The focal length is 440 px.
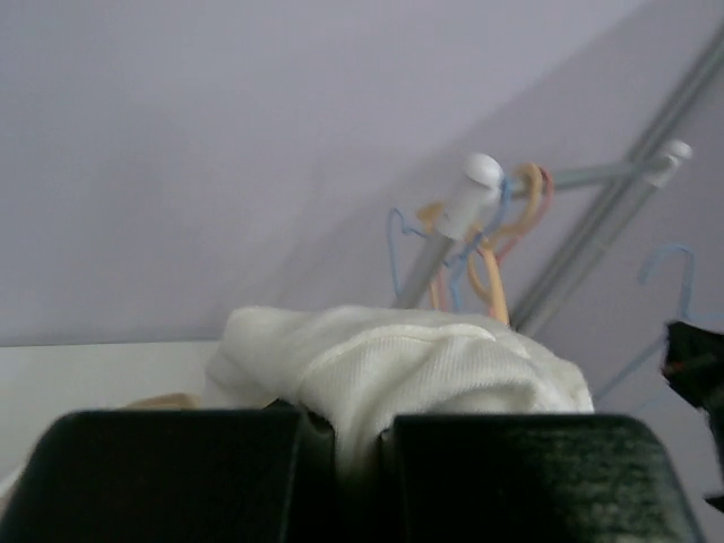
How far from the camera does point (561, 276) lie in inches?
39.65

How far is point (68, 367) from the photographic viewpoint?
70.2 cm

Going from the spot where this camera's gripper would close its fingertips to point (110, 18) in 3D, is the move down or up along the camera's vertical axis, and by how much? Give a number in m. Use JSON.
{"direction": "up", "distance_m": 0.281}

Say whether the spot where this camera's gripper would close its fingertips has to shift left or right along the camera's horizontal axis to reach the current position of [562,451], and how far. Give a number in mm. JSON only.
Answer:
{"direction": "right", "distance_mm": 16}

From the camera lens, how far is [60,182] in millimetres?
553

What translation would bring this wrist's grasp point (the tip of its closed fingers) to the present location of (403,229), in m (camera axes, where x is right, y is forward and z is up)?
(0.069, 0.646, 0.100)

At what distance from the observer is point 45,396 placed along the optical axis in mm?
657

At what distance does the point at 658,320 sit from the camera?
2.673 ft

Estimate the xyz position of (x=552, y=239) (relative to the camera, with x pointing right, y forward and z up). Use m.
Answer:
(0.410, 0.966, 0.078)

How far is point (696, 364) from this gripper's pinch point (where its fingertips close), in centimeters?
42.5

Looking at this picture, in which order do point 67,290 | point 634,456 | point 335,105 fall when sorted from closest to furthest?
point 634,456 < point 335,105 < point 67,290

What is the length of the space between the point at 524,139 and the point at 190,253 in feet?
1.899

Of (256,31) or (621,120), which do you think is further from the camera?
(621,120)

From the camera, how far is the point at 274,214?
68.9 centimetres

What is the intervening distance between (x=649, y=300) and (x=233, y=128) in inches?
31.26

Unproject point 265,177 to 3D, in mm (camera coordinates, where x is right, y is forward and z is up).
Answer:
(-145, 637, 141)

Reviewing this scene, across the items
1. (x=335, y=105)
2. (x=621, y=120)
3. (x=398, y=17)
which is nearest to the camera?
(x=398, y=17)

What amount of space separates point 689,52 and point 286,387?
0.933 meters

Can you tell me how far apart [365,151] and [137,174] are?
316 mm

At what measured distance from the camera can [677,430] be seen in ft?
2.541

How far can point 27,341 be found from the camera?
2.312ft

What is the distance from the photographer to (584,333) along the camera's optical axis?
958 millimetres

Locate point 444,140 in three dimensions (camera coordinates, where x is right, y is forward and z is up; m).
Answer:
(0.123, 0.695, 0.211)

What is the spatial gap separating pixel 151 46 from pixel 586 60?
61.3 centimetres

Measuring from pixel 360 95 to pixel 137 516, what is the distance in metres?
0.623

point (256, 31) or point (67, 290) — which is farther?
point (67, 290)

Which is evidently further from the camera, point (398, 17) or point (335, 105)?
point (335, 105)
